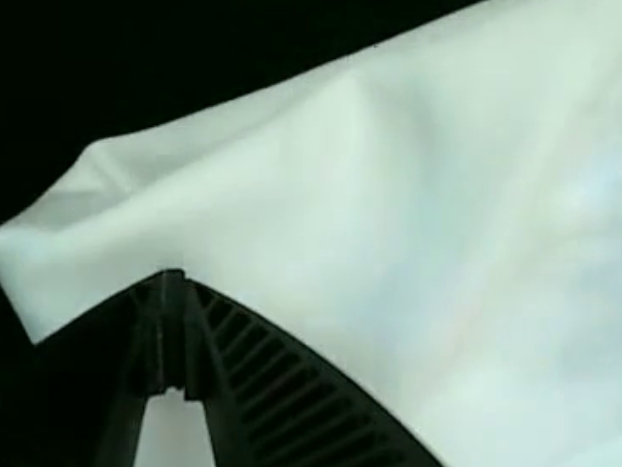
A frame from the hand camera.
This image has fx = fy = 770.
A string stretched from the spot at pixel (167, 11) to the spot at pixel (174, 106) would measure 2 cm.
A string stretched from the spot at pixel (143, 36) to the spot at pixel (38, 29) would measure 2 cm.
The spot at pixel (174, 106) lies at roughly 16 cm from the camera.
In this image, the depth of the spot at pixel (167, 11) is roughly 16 cm.
